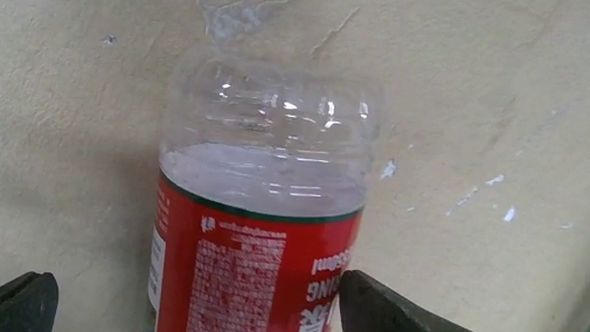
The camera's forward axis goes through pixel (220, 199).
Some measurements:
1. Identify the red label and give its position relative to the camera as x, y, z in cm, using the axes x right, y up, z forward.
(0.8, -1.8, 13.2)
